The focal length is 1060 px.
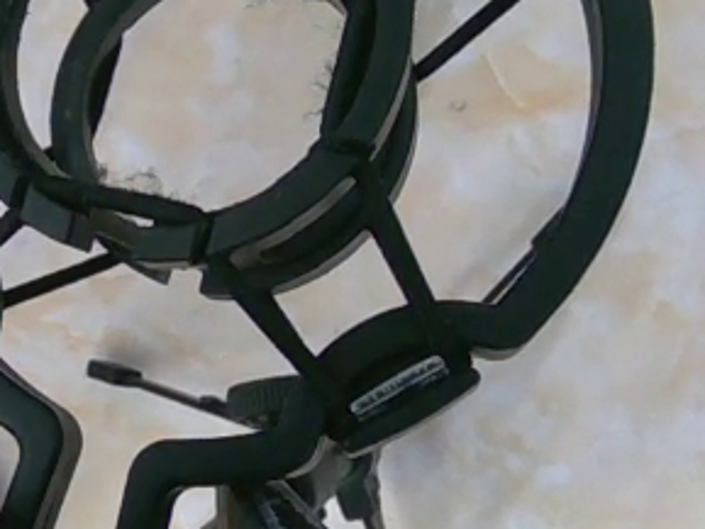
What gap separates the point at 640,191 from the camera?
414 millimetres

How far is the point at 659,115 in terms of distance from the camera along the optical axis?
0.41 meters

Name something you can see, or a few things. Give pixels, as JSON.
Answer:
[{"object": "ring holder", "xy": [264, 18]}]

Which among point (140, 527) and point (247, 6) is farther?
point (247, 6)

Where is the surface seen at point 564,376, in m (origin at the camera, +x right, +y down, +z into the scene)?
(0.075, 0.042, 0.411)

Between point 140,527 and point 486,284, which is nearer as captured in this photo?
point 140,527

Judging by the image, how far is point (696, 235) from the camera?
410mm

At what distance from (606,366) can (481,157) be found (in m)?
0.09

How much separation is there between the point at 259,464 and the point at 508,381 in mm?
294

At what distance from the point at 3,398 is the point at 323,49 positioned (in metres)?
0.33

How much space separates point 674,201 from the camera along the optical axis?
412 mm

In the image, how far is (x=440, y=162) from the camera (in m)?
0.42

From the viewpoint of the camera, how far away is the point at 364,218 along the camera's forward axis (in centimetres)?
12.6

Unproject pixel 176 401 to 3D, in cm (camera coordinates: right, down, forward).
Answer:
(-7.3, 5.6, 43.1)

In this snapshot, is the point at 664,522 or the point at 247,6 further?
the point at 247,6

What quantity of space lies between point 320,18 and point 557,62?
9.2cm

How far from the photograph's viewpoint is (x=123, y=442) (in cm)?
43.3

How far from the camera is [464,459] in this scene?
413mm
